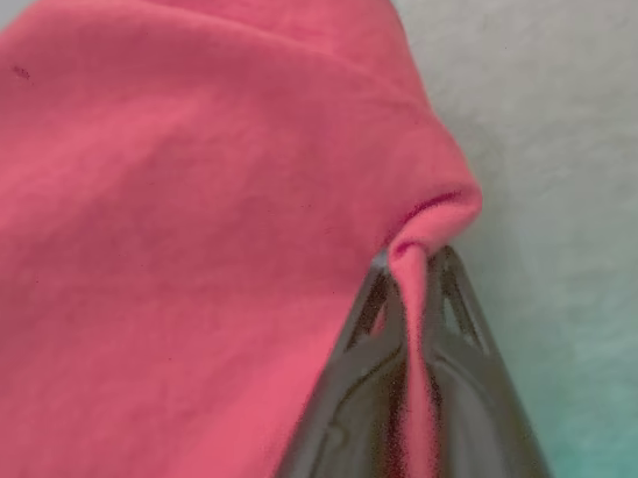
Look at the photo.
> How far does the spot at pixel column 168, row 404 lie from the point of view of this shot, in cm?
10.7 cm.
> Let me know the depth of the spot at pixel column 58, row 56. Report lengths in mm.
119 mm.
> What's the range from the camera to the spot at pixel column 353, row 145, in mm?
106 mm.
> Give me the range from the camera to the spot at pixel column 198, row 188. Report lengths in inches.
4.4 in.
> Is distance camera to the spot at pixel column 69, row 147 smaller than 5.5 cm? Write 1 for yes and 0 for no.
0
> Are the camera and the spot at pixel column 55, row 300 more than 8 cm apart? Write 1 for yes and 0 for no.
1
